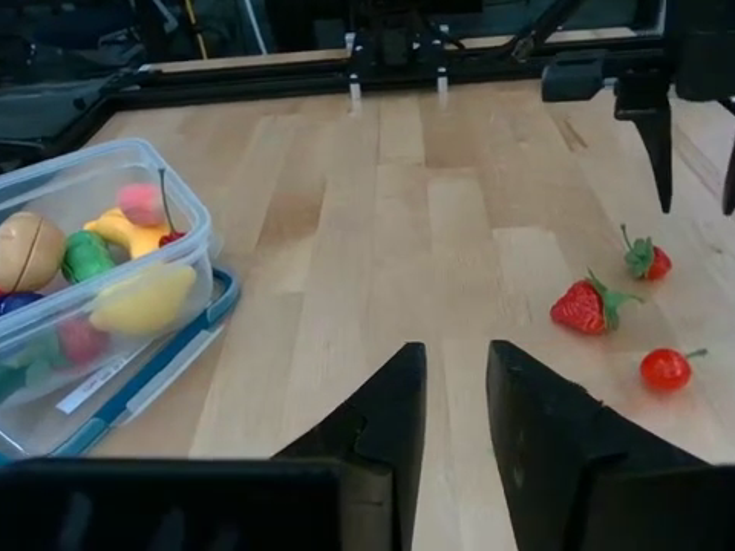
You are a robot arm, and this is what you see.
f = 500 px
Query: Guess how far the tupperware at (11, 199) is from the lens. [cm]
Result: The camera is 36.7 centimeters from the tupperware at (11, 199).
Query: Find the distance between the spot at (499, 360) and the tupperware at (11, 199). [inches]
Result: Best guess: 15.4 inches.
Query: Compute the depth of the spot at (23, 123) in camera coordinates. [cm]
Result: Depth: 284.0 centimeters.
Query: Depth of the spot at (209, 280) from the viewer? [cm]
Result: Approximately 31.9 centimeters.
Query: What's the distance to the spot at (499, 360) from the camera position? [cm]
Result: Somewhere near 9.5 centimeters.
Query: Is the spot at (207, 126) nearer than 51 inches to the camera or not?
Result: yes
